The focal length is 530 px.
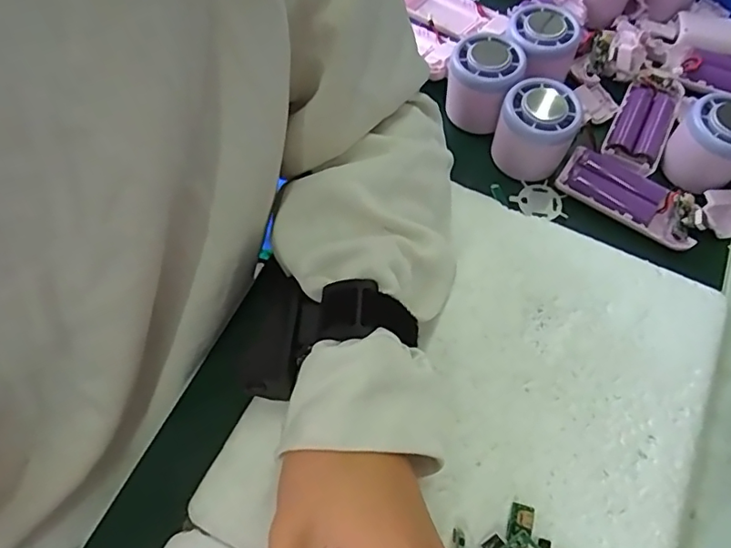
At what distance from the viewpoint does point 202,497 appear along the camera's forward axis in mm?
300

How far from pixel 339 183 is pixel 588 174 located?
0.204 meters

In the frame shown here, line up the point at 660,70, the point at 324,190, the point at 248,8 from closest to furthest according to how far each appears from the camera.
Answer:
the point at 248,8
the point at 324,190
the point at 660,70

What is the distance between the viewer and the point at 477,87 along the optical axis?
37.9 centimetres

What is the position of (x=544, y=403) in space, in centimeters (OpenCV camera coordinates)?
(10.9, 7.9, 31.7)

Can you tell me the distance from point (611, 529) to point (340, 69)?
0.942ft

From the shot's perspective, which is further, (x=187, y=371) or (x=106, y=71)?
(x=187, y=371)

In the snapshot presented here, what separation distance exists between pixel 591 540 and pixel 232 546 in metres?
0.193

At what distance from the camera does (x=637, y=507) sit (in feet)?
0.939

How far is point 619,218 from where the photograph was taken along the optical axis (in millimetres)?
374

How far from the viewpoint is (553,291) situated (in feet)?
1.141

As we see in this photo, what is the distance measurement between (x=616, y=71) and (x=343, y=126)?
0.879 feet

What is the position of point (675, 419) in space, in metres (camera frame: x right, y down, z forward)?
(0.188, 0.088, 0.310)

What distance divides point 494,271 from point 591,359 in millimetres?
83

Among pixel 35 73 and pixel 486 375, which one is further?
pixel 486 375

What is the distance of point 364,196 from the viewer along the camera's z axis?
11.76 inches

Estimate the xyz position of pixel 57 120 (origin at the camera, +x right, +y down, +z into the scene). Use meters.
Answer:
(-0.105, -0.053, 0.190)

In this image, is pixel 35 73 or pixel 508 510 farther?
pixel 508 510

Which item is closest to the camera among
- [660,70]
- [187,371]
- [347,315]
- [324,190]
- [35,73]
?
[35,73]

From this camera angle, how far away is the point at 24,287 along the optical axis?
222 millimetres

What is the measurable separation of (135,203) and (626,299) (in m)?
0.298

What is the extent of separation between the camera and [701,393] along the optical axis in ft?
1.024

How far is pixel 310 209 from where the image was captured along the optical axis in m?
0.307
